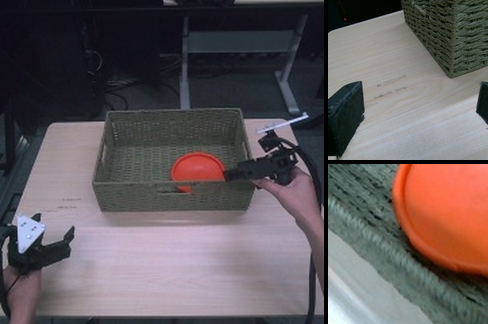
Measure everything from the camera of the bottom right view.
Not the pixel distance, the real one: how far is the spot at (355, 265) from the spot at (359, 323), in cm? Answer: 5
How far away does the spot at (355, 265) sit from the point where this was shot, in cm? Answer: 29
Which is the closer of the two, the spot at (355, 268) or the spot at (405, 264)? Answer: spot at (405, 264)
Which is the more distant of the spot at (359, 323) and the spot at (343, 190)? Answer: spot at (343, 190)
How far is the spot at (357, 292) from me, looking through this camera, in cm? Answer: 28
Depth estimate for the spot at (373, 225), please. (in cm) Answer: 30
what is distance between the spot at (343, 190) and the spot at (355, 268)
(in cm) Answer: 8
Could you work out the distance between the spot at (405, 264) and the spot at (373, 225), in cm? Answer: 16
